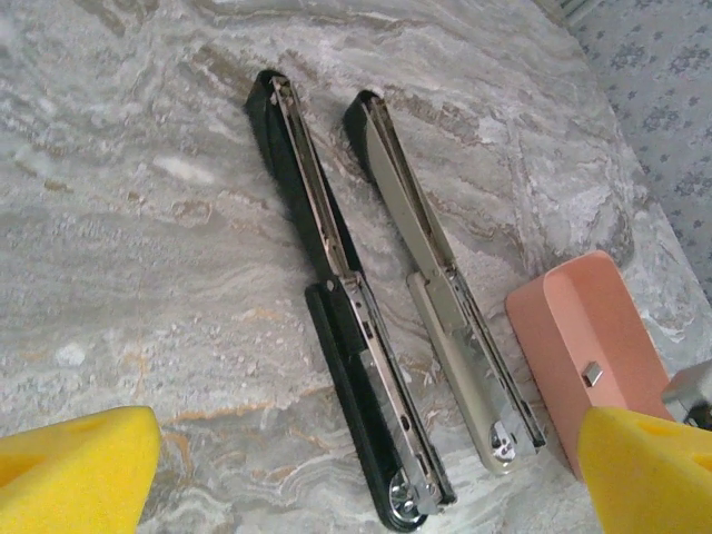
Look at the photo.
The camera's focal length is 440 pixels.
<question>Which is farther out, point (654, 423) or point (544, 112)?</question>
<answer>point (544, 112)</answer>
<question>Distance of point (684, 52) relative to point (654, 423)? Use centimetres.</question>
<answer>79.1</answer>
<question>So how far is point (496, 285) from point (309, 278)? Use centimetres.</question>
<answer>17.8</answer>
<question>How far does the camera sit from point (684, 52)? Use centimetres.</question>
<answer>64.5</answer>
